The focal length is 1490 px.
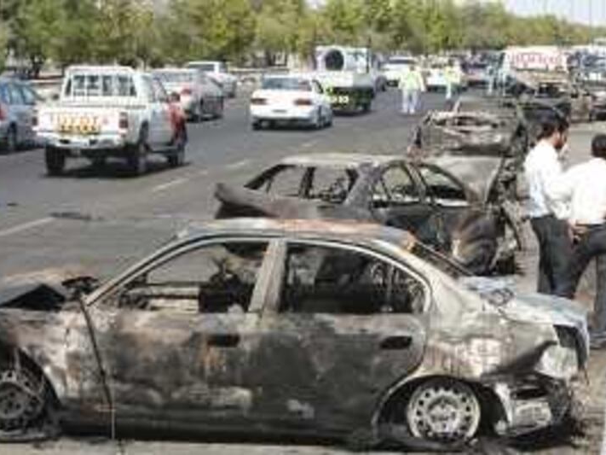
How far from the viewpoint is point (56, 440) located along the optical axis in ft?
27.0

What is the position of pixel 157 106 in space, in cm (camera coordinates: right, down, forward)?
(-278, -231, 2842)

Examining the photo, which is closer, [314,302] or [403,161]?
[314,302]

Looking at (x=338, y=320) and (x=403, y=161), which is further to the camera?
(x=403, y=161)

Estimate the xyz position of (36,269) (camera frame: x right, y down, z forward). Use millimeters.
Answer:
(-2730, 427, 15259)

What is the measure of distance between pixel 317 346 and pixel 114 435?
129 centimetres

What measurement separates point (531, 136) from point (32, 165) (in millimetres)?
9867

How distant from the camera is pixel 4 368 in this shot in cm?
828

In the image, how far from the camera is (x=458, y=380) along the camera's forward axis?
317 inches

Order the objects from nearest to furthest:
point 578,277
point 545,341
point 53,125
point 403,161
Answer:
point 545,341
point 578,277
point 403,161
point 53,125

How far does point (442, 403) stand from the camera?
8.06 meters

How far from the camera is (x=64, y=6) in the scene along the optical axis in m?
69.0

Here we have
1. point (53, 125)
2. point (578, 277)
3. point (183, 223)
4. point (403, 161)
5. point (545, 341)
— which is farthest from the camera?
point (53, 125)

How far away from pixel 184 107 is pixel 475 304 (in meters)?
38.0

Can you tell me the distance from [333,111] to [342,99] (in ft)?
2.88

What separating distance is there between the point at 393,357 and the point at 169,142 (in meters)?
21.5

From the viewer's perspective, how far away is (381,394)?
26.3 ft

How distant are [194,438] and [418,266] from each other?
5.23ft

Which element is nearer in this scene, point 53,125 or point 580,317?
point 580,317

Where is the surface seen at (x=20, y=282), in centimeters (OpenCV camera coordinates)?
(-169, 33, 890)

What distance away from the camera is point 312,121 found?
4247cm

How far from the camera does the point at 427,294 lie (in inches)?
323

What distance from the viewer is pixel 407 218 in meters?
14.1
